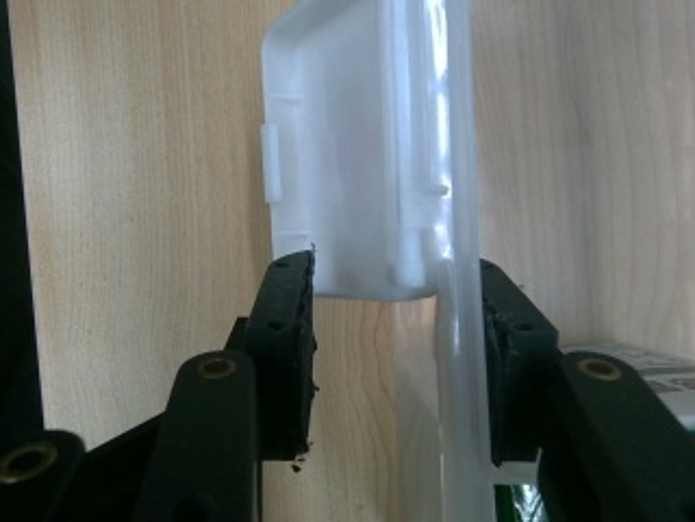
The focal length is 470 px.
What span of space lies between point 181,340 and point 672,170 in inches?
7.59

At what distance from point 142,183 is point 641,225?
0.607 ft

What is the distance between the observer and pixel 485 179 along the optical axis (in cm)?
17.5

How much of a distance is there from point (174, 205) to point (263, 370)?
111 mm

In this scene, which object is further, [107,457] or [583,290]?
[583,290]

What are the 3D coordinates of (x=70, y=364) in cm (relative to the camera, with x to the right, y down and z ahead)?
(-9.8, 3.7, 16.5)

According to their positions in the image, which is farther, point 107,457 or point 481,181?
point 481,181

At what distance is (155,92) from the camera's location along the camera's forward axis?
0.168m

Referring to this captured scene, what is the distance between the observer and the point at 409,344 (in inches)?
6.79

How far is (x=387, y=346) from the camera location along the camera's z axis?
0.565ft

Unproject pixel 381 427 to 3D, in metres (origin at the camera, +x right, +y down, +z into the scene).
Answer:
(0.012, 0.060, 0.172)

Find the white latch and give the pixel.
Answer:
[348, 164]

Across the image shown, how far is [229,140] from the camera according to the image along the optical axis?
17.0 centimetres

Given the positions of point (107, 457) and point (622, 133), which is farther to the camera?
point (622, 133)

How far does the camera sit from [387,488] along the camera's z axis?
0.564 feet

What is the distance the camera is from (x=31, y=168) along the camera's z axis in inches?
6.49

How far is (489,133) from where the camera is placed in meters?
0.175

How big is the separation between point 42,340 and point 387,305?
0.123 m

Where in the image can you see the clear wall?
(457,359)
